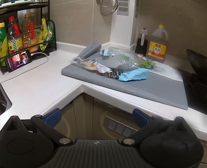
**How far does the green wrapper @ (149, 64) sit from the grey mat @ (130, 86)? Answer in cm.**
I get 23.2 centimeters.

**How far does the silver crinkled foil cup @ (112, 73) sit from the crumpled blue wrapper @ (133, 74)? Answer in cm.**
I get 8.0 centimeters.

**How far does the spot at (46, 83) sit from the cooking wine jug @ (157, 43)? Answer in cm.**
I get 66.7 centimeters.

**How far does the spot at (176, 123) sit from the phone playing video @ (18, 59)? Answer in cm.**
I get 69.5 centimeters.

**How far does the spot at (161, 87) sit from the spot at (127, 0)? Answer in cm.**
I get 59.7 centimeters.

**How far does the spot at (141, 10) sit from the spot at (69, 93)? Answer in cm.**
I get 78.2 centimeters.

**What's the camera depth reading for the crumpled blue wrapper @ (133, 74)? Answer in cm.**
41.4 centimeters.

